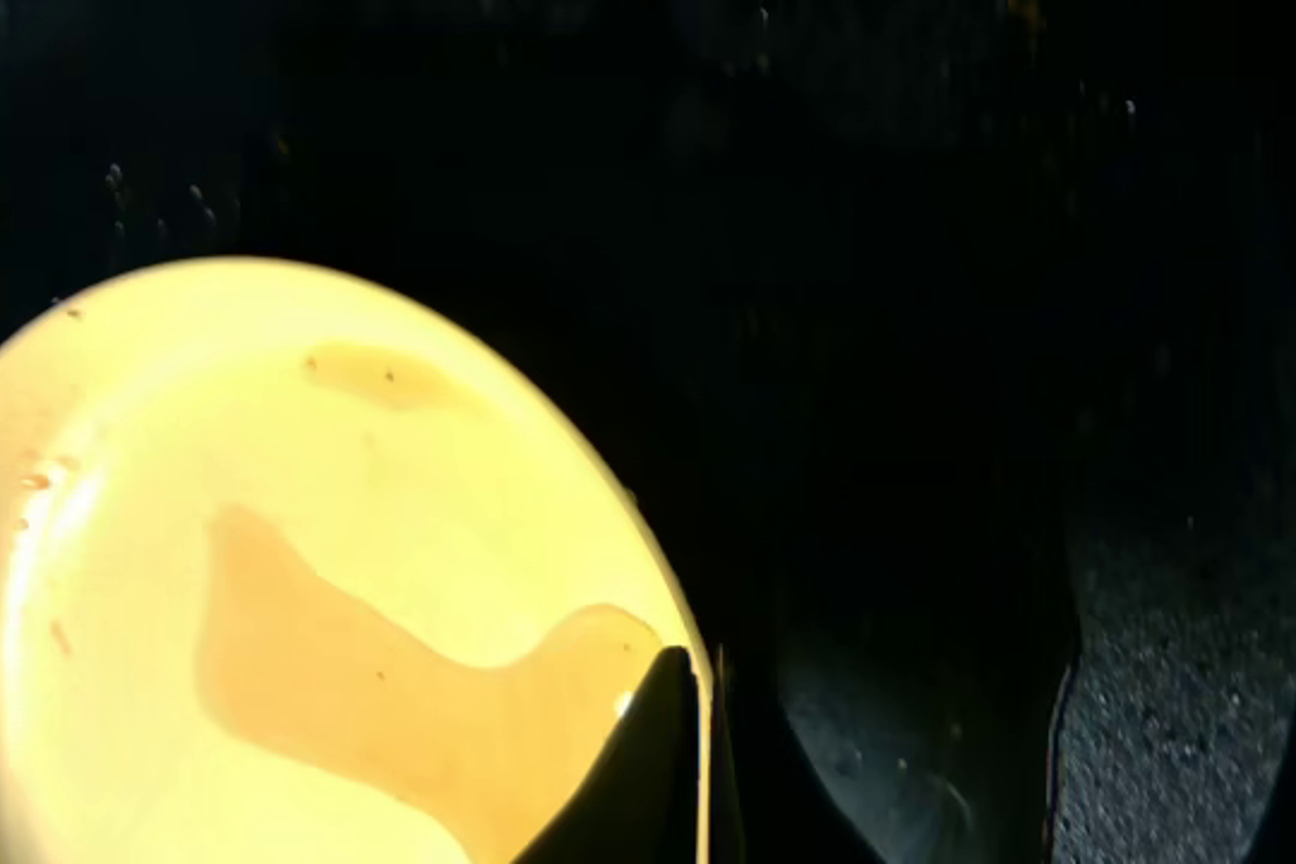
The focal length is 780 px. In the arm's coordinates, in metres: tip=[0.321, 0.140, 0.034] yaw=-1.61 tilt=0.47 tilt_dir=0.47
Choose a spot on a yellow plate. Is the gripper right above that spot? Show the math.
Yellow plate: at (308, 603)
Where the gripper would land: (753, 623)
Error right in the picture ≈ -0.093 m
Error up in the picture ≈ -0.003 m
Picture right, in the arm's axes = (cos(yaw), sin(yaw)) = (cos(-1.61), sin(-1.61)) = (-0.039, -0.999)
Picture up, in the arm's axes = (-sin(yaw), cos(yaw)) = (0.999, -0.039)
Move = error right × picture right + error up × picture up = -0.093 × (-0.039, -0.999) + (-0.003) × (0.999, -0.039) = (0.001, 0.093) m
Target = tip + move = (0.321, 0.140) + (0.001, 0.093) = (0.322, 0.233) m
Length of the move = √(0.001² + 0.093²) = 0.093 m
Lined up (within 0.02 m)? 0.093 ≥ 0.02, so no
